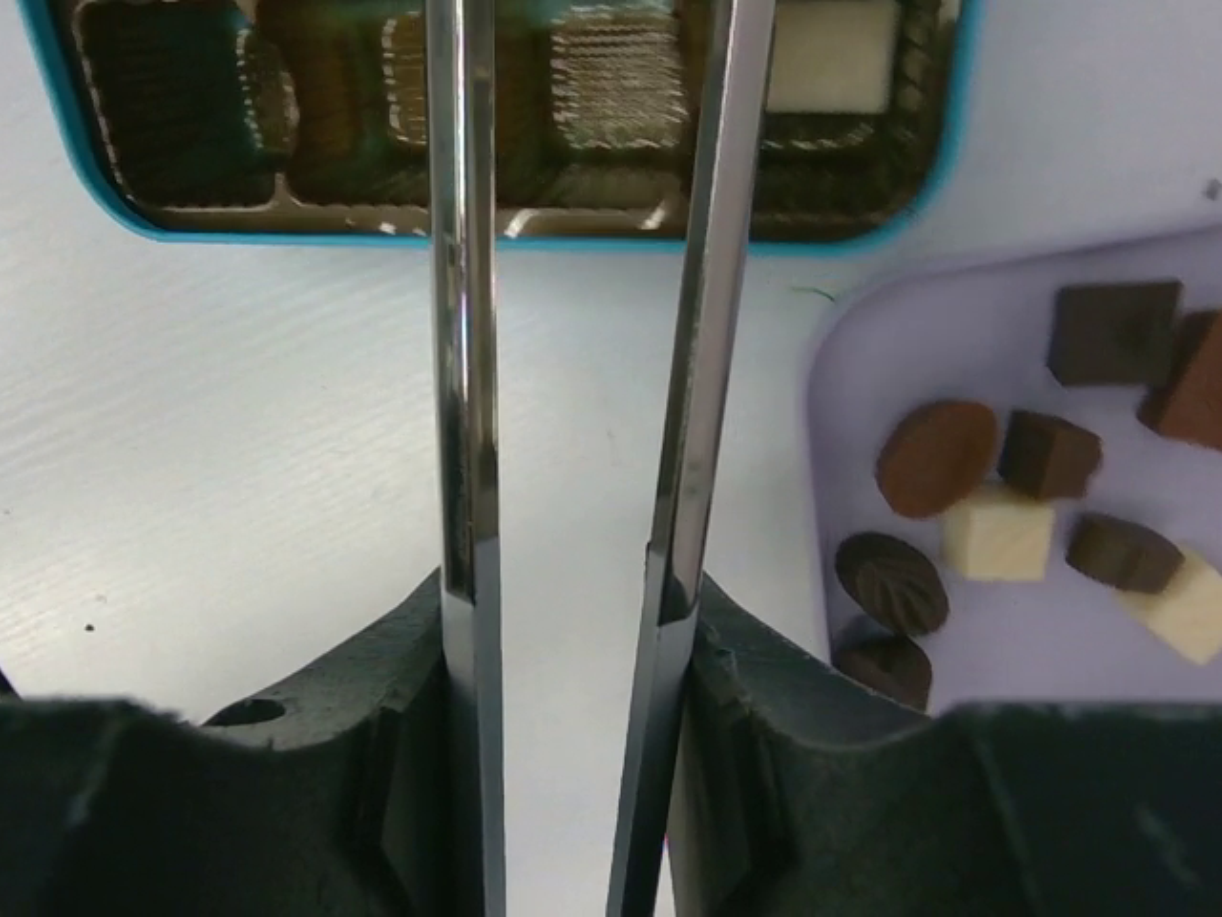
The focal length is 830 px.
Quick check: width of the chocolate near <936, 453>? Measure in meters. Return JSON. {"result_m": 0.036}
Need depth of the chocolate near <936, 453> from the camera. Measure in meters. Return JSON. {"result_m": 0.224}
